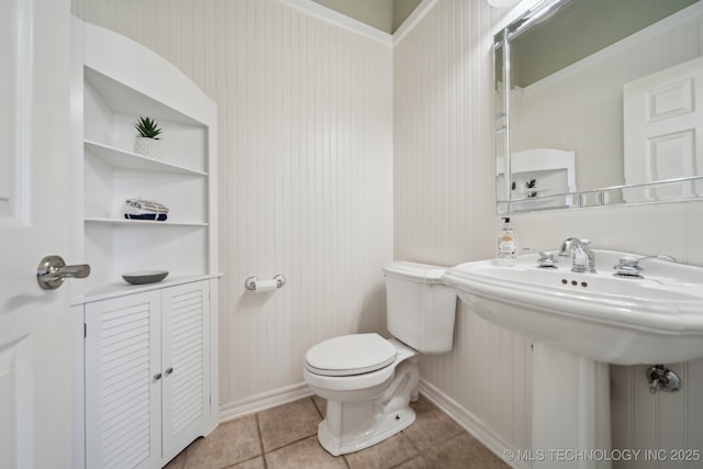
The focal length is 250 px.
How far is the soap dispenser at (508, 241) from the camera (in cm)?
101.1
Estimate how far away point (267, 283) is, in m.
1.40
